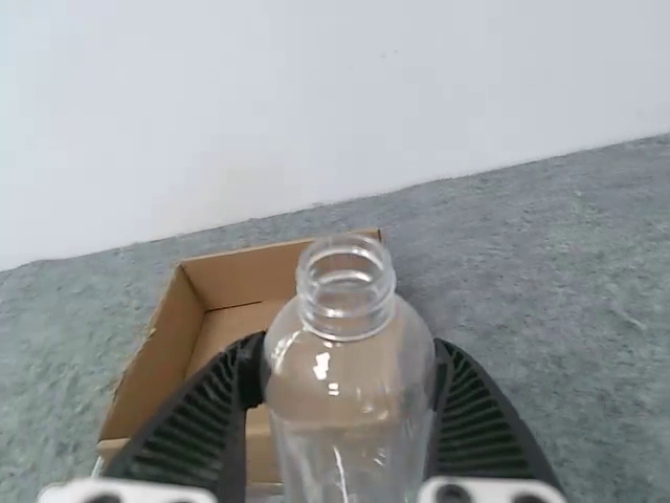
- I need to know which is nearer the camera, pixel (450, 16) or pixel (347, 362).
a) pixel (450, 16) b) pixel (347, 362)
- b)
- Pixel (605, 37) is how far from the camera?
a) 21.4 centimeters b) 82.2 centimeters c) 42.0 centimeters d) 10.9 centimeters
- c)
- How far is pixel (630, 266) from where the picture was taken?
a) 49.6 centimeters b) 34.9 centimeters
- b)
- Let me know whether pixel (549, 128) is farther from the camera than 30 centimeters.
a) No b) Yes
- b)
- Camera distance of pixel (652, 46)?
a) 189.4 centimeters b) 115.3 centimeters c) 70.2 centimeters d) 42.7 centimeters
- d)
